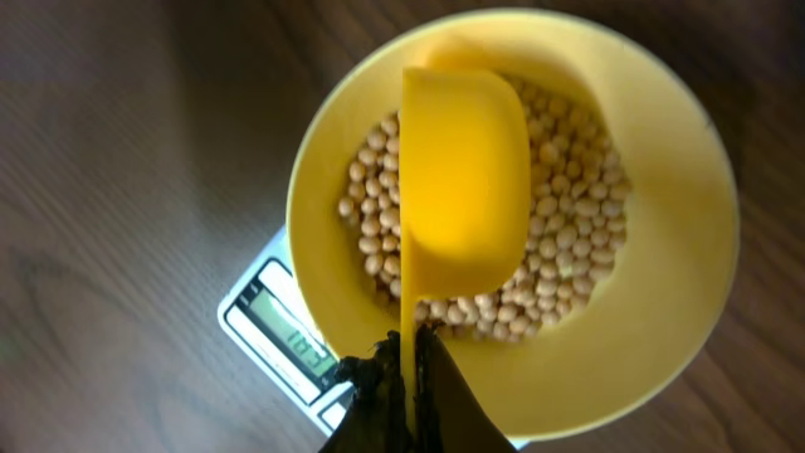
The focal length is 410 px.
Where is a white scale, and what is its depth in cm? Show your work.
Pixel: (264, 315)
Edges: (248, 267), (314, 423)
Size in pixels = √((314 - 248)² + (423 - 267)²) = 169 px
Physical size ≈ 9.3 cm
Depth = focal length × physical size / size in pixels = 410 × 9.3 / 169 = 22.6 cm
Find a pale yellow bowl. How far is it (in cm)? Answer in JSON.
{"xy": [557, 384], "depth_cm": 13.7}
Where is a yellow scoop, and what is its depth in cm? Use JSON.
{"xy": [466, 176], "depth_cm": 9.7}
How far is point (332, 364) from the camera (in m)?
0.206
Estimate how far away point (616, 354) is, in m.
0.132
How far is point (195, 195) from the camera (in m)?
0.223
